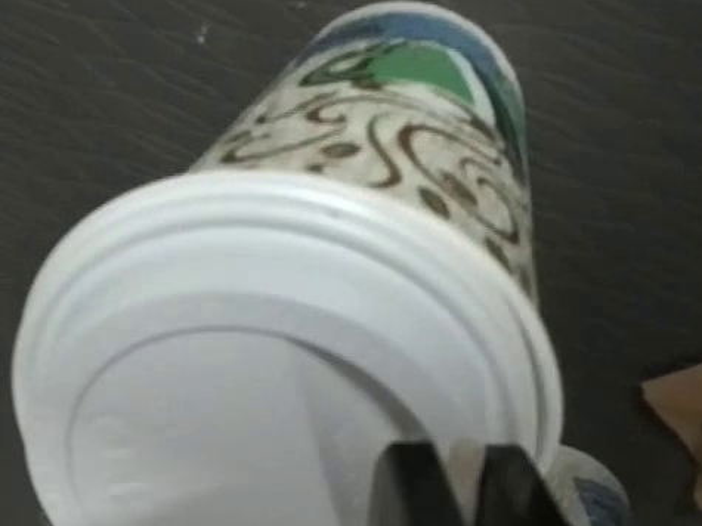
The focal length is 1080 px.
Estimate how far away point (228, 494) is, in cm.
17.9
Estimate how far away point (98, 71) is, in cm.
28.9
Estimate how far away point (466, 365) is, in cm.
16.3
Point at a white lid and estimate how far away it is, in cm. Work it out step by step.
Position in the image: (271, 324)
Edges: (20, 425), (531, 305)
Size in the image = sqrt((531 - 20)^2 + (425 - 305)^2) = 525 px
Actual size ≈ 8.5 cm
Depth = focal length * actual size / size in the image = 1080 * 8.5 / 525 = 17.5 cm
